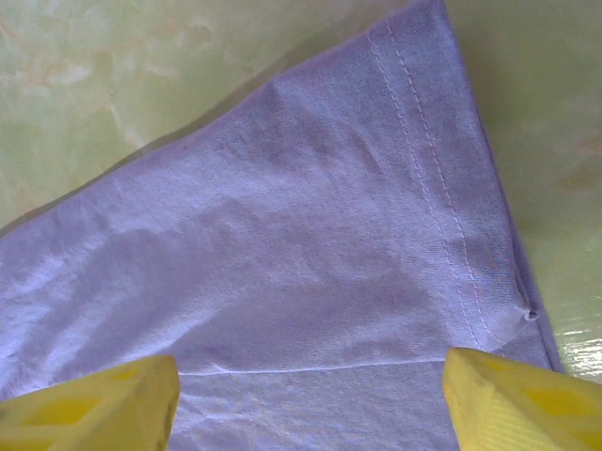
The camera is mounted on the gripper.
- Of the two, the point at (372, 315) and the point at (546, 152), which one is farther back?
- The point at (372, 315)
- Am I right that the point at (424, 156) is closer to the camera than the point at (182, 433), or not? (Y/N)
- Y
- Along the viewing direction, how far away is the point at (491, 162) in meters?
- 0.119 m
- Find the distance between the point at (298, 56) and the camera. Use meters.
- 0.136 m
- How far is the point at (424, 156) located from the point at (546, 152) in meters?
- 0.037 m
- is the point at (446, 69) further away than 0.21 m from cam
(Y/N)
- N
